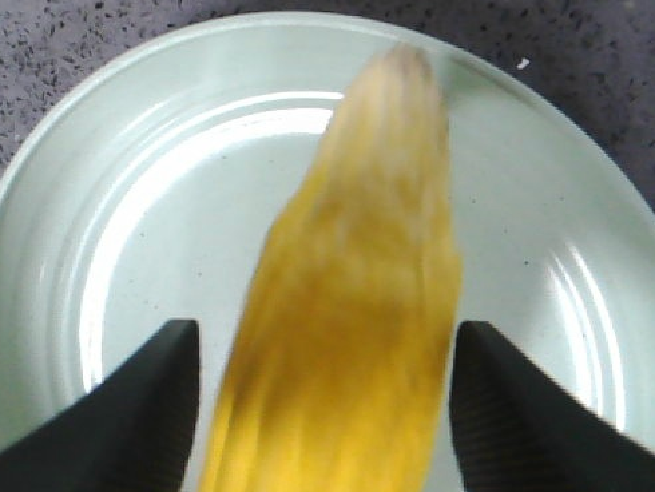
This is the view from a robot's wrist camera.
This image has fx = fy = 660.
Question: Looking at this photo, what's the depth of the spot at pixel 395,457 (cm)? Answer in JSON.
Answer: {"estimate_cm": 11.5}

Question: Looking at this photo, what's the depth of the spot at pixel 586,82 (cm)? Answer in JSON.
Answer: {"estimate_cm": 15.5}

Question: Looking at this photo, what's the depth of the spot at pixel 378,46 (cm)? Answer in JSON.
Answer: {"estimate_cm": 14.4}

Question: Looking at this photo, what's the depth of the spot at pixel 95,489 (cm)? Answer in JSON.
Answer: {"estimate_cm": 6.9}

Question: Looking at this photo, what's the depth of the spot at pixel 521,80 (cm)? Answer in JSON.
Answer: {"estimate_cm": 16.1}

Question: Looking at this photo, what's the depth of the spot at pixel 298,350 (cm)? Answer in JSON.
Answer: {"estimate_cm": 11.1}

